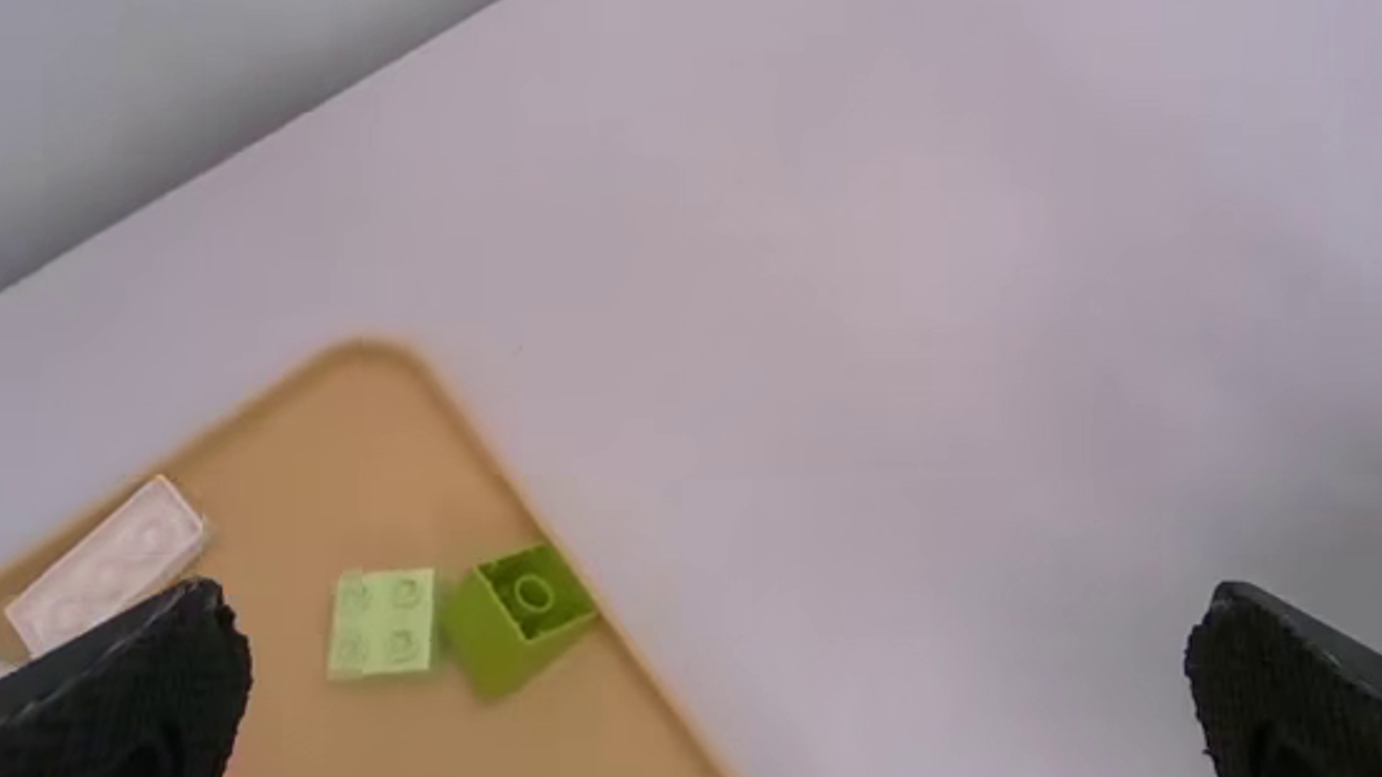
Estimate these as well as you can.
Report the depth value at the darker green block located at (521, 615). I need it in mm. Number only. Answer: 306
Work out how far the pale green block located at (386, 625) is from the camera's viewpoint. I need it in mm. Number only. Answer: 313
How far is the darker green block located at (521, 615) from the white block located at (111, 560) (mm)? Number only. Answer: 152
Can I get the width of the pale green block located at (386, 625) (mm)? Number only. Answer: 34
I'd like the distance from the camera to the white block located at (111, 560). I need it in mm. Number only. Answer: 337
